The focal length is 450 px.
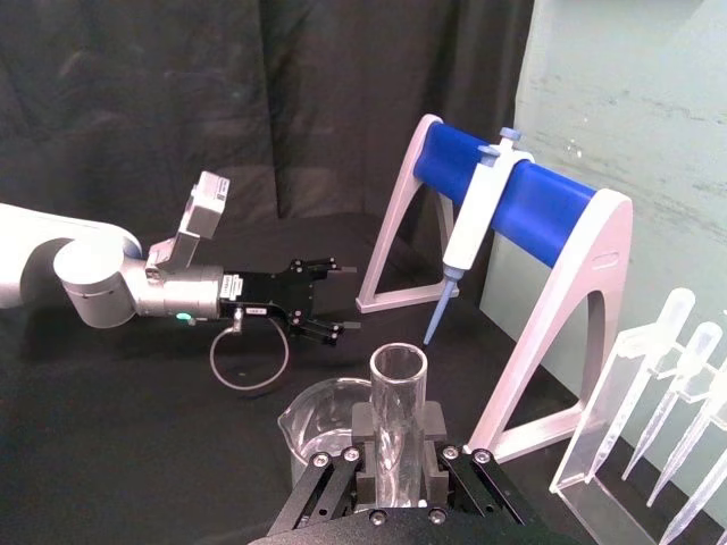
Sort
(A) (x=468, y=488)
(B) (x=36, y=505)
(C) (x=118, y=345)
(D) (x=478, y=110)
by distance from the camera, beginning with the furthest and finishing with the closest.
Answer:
1. (D) (x=478, y=110)
2. (C) (x=118, y=345)
3. (B) (x=36, y=505)
4. (A) (x=468, y=488)

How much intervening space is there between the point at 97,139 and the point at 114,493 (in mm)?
565

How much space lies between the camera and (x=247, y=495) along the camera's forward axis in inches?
15.65

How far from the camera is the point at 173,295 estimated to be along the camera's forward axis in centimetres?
44.3

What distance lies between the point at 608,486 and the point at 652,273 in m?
0.415

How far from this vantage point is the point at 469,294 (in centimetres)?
109.8

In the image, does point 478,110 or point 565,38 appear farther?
point 478,110

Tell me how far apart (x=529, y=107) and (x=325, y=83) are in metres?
0.403

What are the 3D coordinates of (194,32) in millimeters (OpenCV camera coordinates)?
(-260, -374, 687)

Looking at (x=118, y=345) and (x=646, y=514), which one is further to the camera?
(x=118, y=345)

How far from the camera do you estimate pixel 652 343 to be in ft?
1.031

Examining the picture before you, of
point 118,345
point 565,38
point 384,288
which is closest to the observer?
point 118,345

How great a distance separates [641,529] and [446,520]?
0.399 metres

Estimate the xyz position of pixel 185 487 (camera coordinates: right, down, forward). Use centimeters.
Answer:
(-16.0, 19.4, 40.0)

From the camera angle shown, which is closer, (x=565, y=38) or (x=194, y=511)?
(x=194, y=511)

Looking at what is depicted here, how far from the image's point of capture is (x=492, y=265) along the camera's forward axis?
1077 mm

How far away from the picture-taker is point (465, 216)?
423 mm

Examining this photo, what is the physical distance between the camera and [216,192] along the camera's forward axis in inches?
14.36

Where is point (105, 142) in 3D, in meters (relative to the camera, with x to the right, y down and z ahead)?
(-0.420, -0.214, 0.723)

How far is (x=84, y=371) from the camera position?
512 millimetres

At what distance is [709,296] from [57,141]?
101.2cm

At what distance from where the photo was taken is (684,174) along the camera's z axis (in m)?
0.641

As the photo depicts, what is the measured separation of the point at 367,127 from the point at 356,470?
81.6 centimetres
